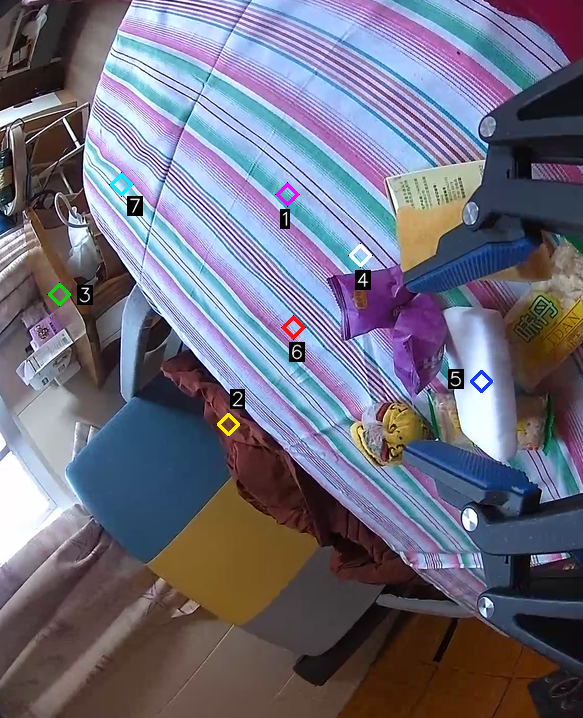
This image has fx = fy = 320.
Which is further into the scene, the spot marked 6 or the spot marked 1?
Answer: spot marked 6
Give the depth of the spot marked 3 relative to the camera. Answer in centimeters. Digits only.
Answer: 72.5
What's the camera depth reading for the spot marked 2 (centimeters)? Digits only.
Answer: 54.8
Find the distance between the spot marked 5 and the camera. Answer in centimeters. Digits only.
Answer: 15.6
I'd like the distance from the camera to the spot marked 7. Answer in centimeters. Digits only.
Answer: 32.8
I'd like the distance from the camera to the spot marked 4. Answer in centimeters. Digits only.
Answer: 21.6
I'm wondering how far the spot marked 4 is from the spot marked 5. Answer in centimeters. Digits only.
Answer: 12.1
